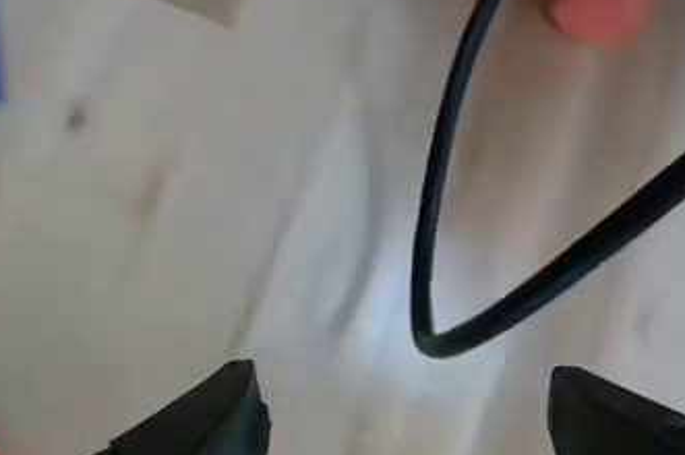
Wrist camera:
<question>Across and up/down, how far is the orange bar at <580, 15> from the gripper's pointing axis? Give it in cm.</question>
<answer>7.3 cm to the right, 6.0 cm up.</answer>
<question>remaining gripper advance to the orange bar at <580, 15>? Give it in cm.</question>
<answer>Roughly 16.6 cm.</answer>
